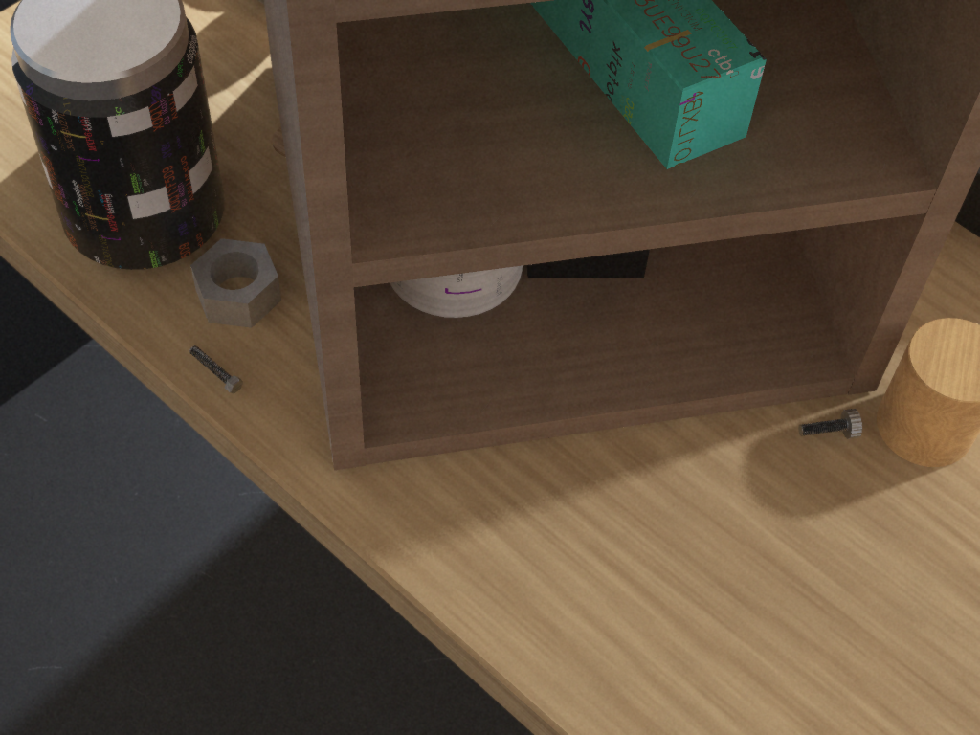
Need depth of the nut at [235, 265] from the camera. 73.8 centimeters.
Compute the depth of the jar at [121, 125] in camera coordinates. 65.5 centimeters.
Does pixel [267, 577] lie farther from the camera than the bolt at [217, 370]? Yes.
At what distance from the camera does the cylinder at [934, 395] appear? 65.3 centimeters.
